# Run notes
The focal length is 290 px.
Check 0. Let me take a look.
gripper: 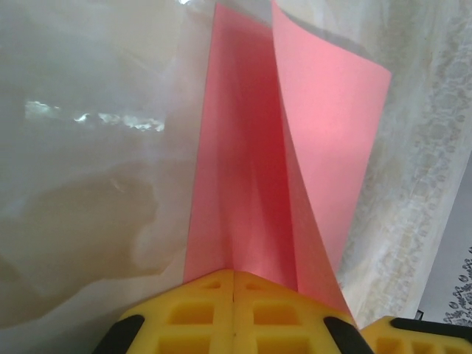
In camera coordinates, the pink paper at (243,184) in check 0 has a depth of nine centimetres.
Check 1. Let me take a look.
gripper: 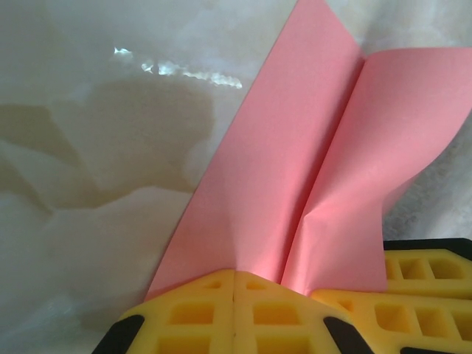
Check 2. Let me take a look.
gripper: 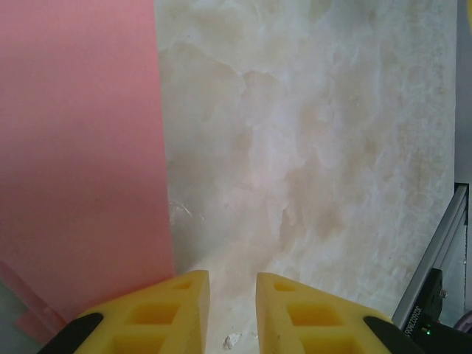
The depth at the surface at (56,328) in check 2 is seven centimetres.
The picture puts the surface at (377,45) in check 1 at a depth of eight centimetres.
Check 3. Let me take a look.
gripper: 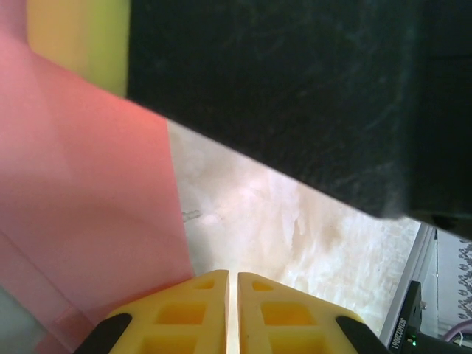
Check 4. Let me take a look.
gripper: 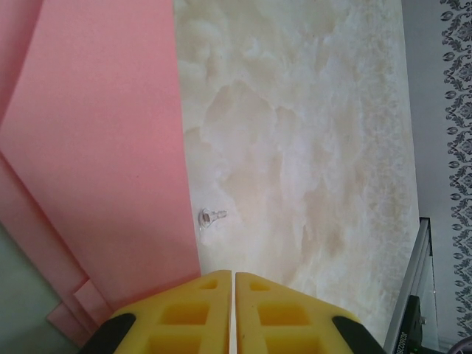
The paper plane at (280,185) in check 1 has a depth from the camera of nine centimetres.
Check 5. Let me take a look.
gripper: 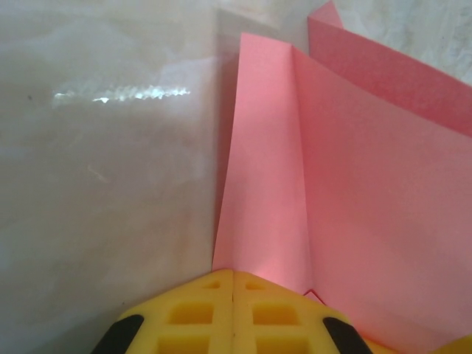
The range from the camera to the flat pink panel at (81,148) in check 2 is seven centimetres.
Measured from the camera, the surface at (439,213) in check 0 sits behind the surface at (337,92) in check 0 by twenty-nine centimetres.
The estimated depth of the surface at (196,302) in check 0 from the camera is seven centimetres.
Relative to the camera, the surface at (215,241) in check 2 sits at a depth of eleven centimetres.
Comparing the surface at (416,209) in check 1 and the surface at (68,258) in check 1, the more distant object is the surface at (416,209) in check 1.
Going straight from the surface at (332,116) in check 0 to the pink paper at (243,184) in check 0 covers five centimetres.
